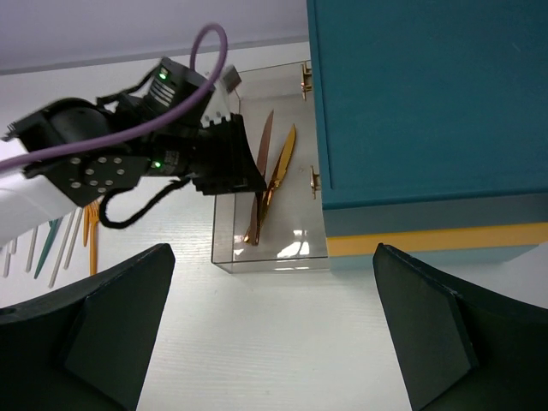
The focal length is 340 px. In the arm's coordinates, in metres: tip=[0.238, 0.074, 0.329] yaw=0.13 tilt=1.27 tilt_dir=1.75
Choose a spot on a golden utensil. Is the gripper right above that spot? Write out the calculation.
Golden utensil: at (282, 157)
Spot straight below the gripper: (315, 317)
Gap right in the image: about -0.041 m
Gap up in the image: about 0.245 m
Image right, in the arm's axes = (cos(yaw), sin(yaw)) = (cos(0.13), sin(0.13)) = (0.992, 0.130)
Image up, in the arm's axes = (-sin(yaw), cos(yaw)) = (-0.130, 0.992)
Move = gap right * image right + gap up * image up = -0.041 * (0.992, 0.130) + 0.245 * (-0.130, 0.992) = (-0.073, 0.238) m
Target = tip + move = (0.238, 0.074) + (-0.073, 0.238) = (0.165, 0.312) m
Length of the move = sqrt((-0.073)^2 + 0.238^2) = 0.249 m
Lined up (within 0.02 m)? 0.249 >= 0.02, so no
